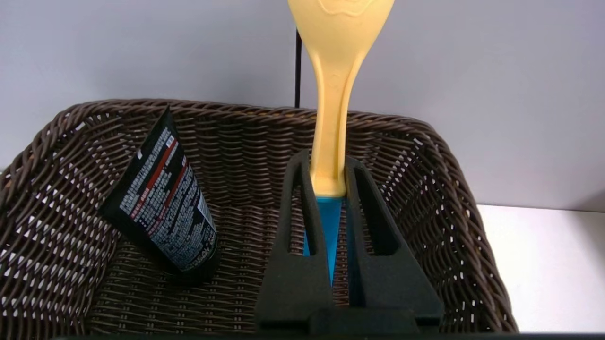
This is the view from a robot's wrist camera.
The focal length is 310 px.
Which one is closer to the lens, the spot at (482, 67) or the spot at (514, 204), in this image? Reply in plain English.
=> The spot at (482, 67), by the look of it.
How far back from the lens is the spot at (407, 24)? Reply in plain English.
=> Somewhere near 19.5 centimeters.
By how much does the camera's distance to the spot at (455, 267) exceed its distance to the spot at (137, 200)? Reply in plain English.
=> The spot at (455, 267) is farther by 2.5 centimeters.
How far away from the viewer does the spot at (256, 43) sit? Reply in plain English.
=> Looks like 21.0 centimeters.
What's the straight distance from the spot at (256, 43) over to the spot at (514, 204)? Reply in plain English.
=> About 31.3 centimeters, straight-line.
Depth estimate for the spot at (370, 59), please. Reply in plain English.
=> I'd estimate 21.5 centimeters.
